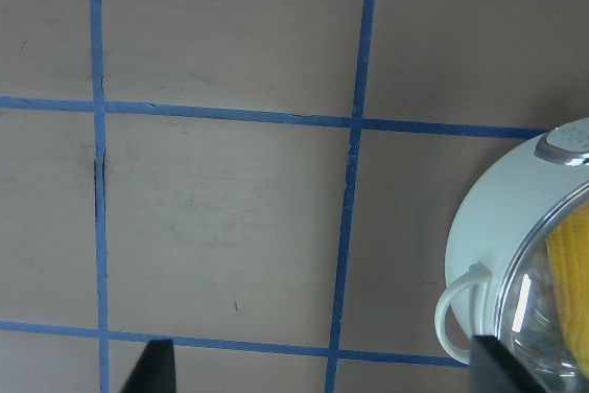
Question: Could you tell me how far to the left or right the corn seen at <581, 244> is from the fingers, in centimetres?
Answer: 21.6 centimetres to the right or so.

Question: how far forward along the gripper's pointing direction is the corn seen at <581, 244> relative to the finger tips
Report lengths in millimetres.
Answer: 205 millimetres.

